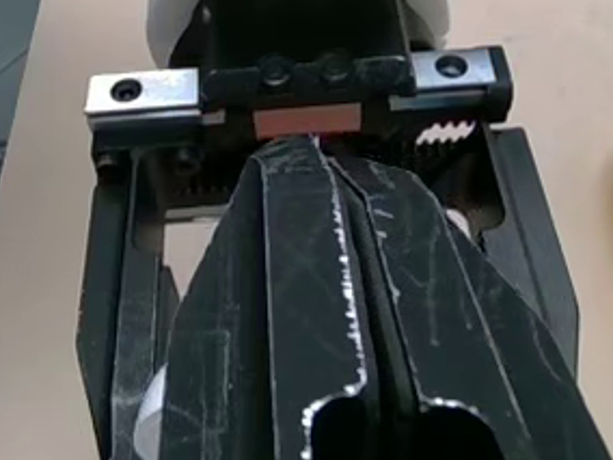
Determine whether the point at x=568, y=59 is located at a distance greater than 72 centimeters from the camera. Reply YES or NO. NO.
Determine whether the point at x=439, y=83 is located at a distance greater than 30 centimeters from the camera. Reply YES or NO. NO.
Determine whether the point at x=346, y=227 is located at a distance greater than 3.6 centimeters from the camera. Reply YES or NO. YES.
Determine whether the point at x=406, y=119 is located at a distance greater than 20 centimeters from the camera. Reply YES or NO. NO.
